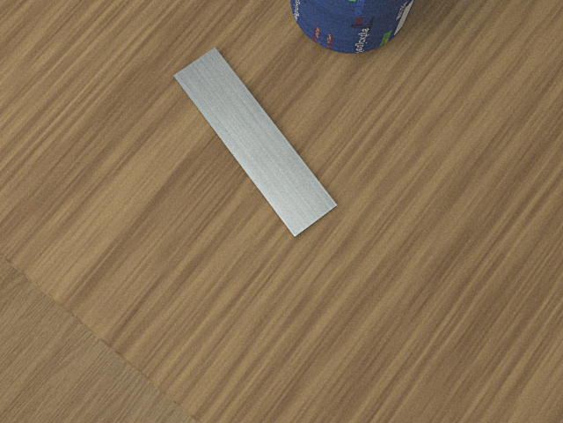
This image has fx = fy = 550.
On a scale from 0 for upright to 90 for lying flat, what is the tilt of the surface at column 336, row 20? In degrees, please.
0
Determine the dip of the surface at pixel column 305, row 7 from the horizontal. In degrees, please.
90
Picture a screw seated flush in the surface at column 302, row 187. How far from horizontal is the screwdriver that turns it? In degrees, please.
90
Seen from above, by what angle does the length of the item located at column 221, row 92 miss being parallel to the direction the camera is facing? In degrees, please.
40
